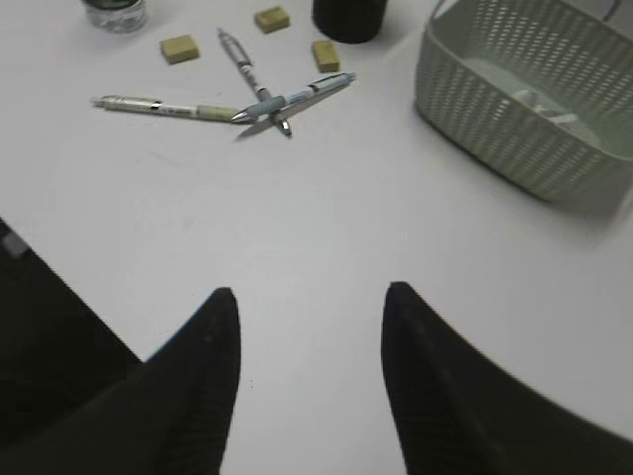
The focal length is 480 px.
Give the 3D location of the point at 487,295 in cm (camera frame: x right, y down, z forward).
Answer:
(13.6, 6.2, 39.3)

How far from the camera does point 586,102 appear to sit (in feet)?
1.600

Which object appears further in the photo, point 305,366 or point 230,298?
point 305,366

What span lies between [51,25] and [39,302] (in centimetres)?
71.5

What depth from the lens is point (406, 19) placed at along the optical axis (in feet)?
1.809

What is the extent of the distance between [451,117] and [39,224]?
1.168ft

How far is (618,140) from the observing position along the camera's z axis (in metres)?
0.460

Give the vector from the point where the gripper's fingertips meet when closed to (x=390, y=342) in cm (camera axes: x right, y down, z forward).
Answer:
(1.8, 0.3, -1.0)

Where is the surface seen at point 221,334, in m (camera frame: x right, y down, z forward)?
(-0.019, 0.023, 0.096)

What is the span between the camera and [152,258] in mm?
375

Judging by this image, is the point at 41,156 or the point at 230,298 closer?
the point at 230,298

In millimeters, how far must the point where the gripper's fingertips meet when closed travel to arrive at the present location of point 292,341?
244

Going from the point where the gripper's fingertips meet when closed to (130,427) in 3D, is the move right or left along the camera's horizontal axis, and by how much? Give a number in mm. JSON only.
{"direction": "left", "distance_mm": 24}

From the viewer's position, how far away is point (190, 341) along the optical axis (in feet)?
0.294

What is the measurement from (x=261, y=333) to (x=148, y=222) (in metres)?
0.129

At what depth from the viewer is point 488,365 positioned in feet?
0.270

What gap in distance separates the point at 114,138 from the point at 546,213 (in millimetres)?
390

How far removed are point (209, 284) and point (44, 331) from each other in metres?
0.789

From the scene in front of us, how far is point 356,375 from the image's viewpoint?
0.350 metres

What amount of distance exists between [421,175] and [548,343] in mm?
173

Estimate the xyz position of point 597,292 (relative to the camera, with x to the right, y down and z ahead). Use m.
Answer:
(0.233, 0.061, 0.408)

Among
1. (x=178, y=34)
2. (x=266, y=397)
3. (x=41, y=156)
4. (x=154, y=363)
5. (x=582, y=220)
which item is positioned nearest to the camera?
(x=154, y=363)

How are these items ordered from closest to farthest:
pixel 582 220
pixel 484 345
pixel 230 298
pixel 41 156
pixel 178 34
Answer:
pixel 230 298
pixel 484 345
pixel 41 156
pixel 582 220
pixel 178 34

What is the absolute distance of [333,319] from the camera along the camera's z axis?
36.8cm

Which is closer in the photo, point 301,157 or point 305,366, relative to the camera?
point 305,366

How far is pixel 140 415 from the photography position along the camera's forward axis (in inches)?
2.69

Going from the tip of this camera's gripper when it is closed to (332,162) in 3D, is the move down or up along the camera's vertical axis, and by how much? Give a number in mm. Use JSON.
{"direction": "up", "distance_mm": 77}
